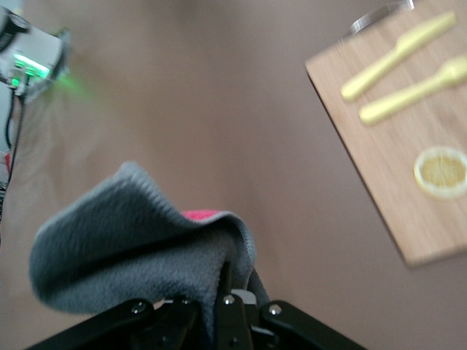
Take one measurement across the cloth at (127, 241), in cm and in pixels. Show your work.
Actual span ≈ 10.4 cm
Edges: (42, 226), (253, 265)
Span in the image = √((253 - 42)² + (265 - 226)²) = 215 px
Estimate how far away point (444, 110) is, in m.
0.357
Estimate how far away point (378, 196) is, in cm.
36.8
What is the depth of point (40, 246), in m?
0.112
